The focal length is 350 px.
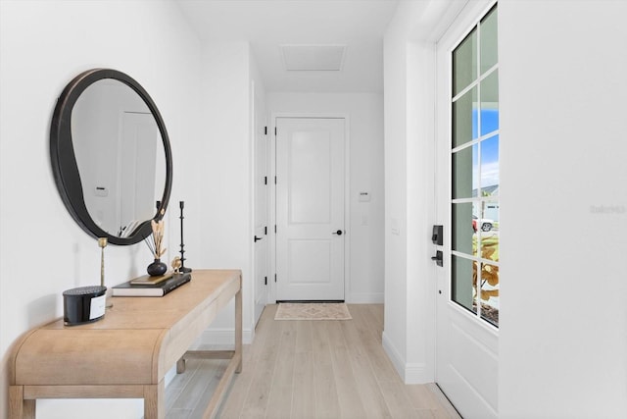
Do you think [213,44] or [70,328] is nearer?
[70,328]

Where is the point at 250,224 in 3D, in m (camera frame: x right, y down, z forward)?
(-0.56, 0.13, 3.08)

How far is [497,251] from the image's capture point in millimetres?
1603

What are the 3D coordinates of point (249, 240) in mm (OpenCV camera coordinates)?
(-556, 272, 3035)

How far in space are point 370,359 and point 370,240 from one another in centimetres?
189

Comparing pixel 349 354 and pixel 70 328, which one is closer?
pixel 70 328

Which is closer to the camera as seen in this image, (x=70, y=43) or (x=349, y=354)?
(x=70, y=43)

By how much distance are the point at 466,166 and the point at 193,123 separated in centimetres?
210

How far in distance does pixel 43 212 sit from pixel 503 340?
1.67m

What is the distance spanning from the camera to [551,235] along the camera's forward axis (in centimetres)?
95

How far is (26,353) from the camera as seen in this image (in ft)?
3.57

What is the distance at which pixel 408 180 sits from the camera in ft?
7.47

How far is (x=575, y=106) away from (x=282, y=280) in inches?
149

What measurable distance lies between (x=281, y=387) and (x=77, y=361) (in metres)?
1.45

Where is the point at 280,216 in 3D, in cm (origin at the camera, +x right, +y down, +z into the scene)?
(-41, 8, 434)

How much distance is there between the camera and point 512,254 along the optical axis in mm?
1127

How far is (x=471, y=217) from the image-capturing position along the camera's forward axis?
183 centimetres

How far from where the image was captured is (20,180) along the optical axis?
3.79ft

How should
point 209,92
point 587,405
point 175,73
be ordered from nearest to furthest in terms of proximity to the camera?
point 587,405
point 175,73
point 209,92

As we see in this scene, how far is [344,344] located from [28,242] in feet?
7.84

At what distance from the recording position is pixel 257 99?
356 centimetres

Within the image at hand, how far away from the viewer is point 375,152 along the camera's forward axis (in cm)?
439

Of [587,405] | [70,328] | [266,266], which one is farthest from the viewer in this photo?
[266,266]
